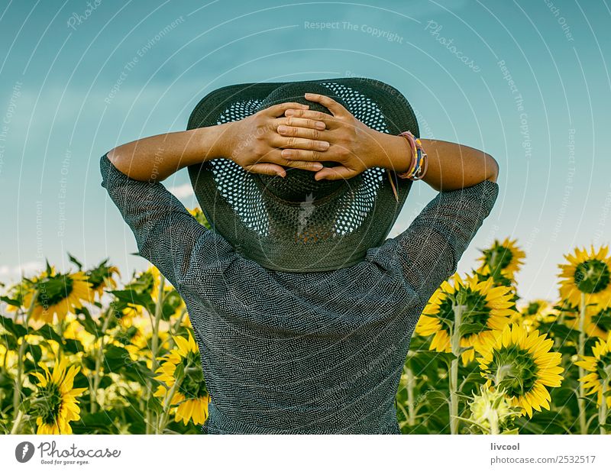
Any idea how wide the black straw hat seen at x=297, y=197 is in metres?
0.38 metres
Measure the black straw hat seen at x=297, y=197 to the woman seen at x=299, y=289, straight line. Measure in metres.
0.15 metres
